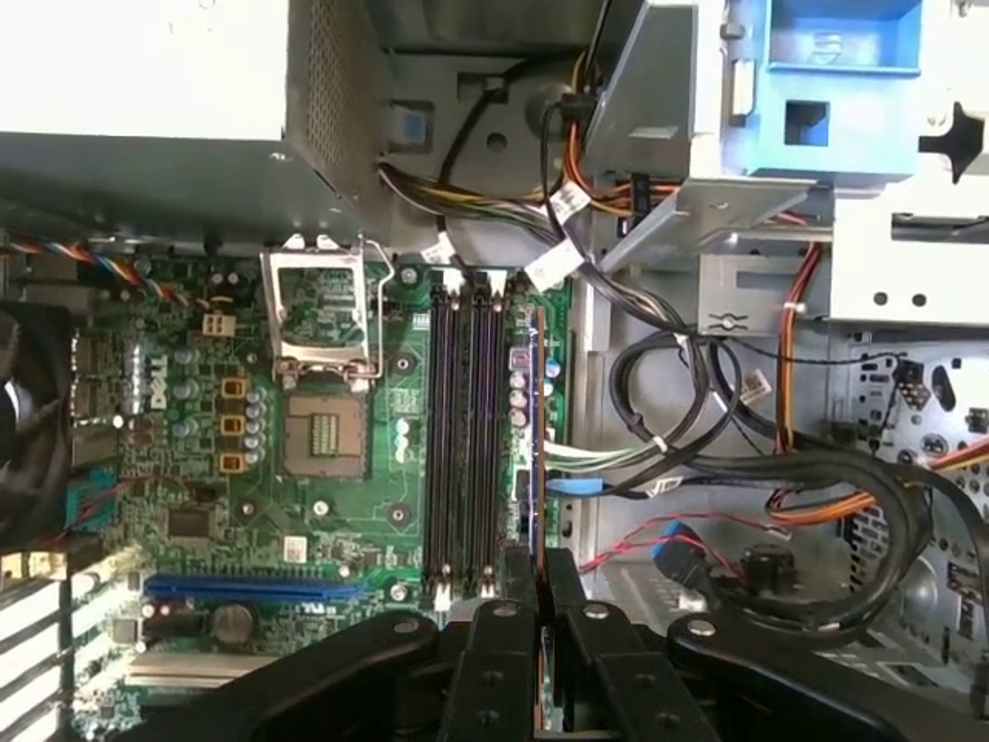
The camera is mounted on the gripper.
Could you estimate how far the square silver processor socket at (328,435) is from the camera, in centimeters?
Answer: roughly 30.2 cm
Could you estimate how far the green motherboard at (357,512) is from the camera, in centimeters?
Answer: roughly 30.5 cm
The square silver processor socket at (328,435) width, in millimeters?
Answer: roughly 40 mm
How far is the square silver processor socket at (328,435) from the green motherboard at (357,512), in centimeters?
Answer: roughly 4.1 cm
